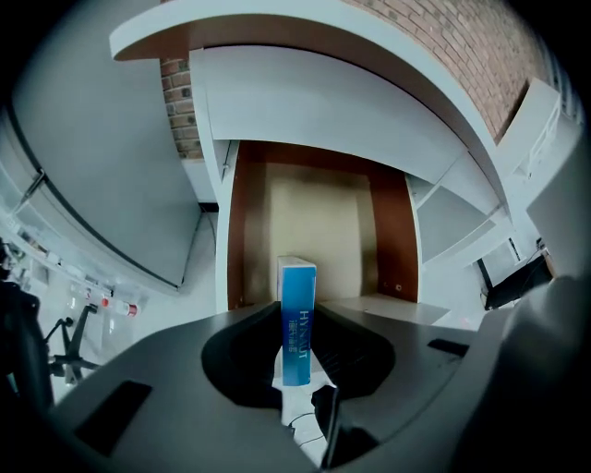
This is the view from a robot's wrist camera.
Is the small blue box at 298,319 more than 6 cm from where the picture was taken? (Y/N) Y
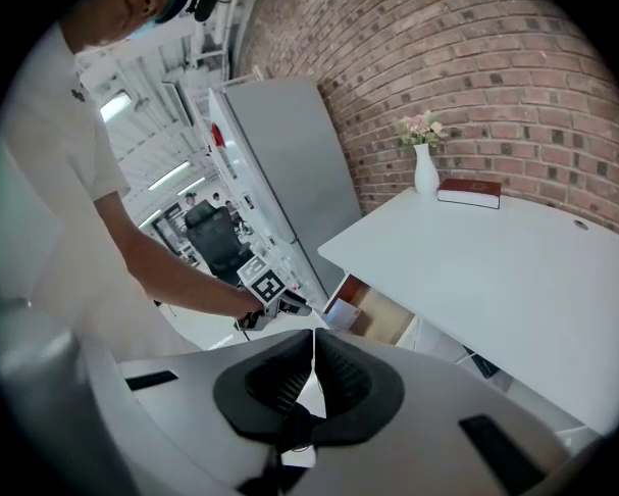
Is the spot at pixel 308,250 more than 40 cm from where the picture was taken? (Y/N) Y
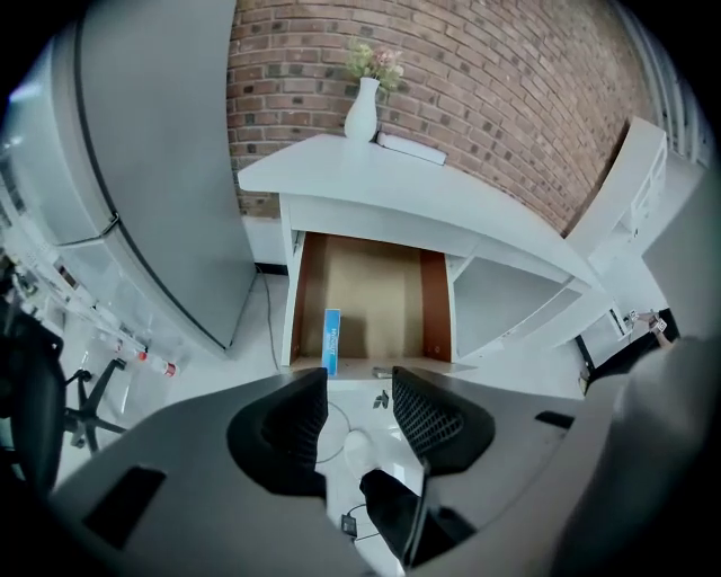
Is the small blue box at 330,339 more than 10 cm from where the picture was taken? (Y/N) Y
